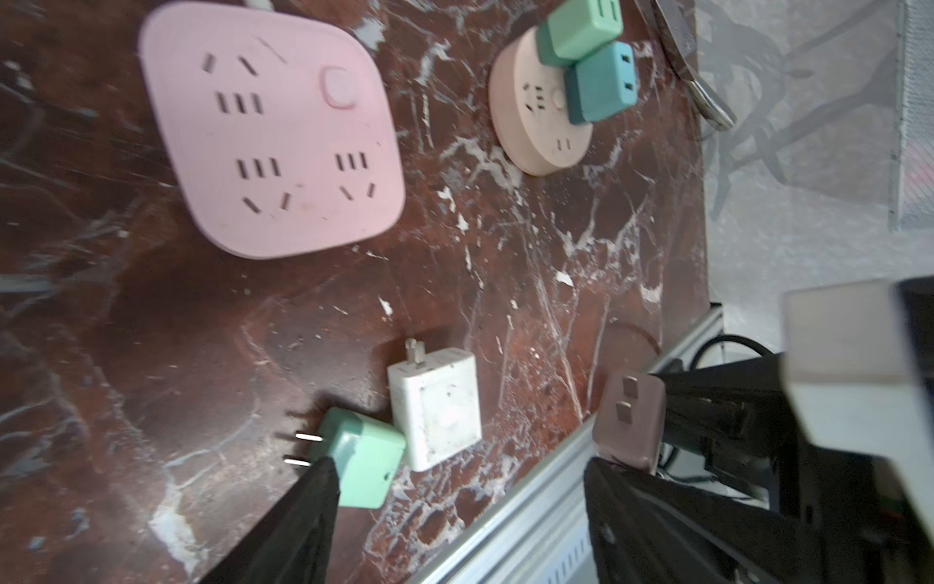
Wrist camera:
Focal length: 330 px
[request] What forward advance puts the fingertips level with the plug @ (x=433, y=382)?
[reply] roughly 3.7 inches
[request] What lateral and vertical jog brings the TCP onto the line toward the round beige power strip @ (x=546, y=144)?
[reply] right: 2.7 inches, up: 2.7 inches
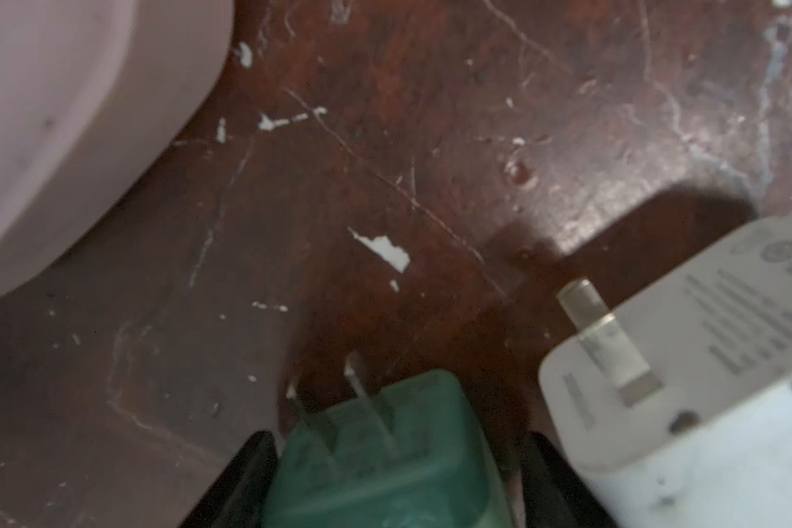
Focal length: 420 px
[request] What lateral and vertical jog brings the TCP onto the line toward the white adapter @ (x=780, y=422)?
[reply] right: 2.1 inches, up: 1.5 inches
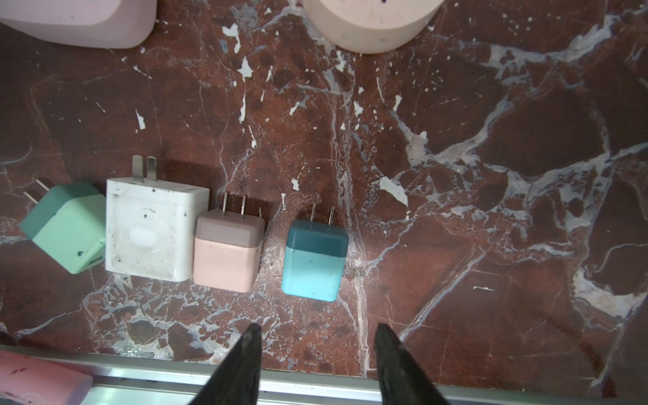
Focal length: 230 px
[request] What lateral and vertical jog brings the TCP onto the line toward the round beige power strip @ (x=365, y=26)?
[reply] right: 1.2 inches, up: 4.5 inches
